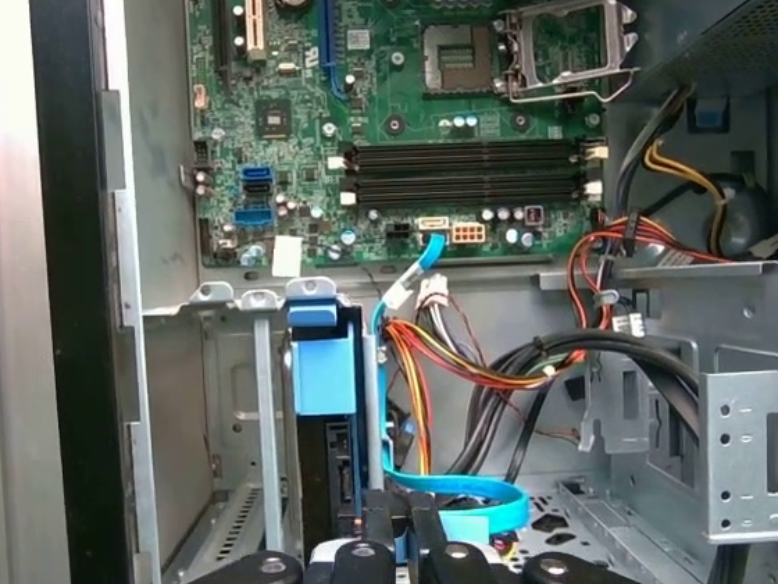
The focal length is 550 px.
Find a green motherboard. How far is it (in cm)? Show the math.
Position in the image: (357, 131)
Opposite edges: (192, 119), (601, 112)
Size in the image = √((601 − 192)² + (119 − 112)²) = 409 px
Actual size ≈ 24.9 cm
Depth = focal length × actual size / size in the image = 550 × 24.9 / 409 = 33.5 cm
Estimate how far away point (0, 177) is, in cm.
35.2
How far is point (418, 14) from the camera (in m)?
0.331
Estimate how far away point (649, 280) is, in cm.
28.9
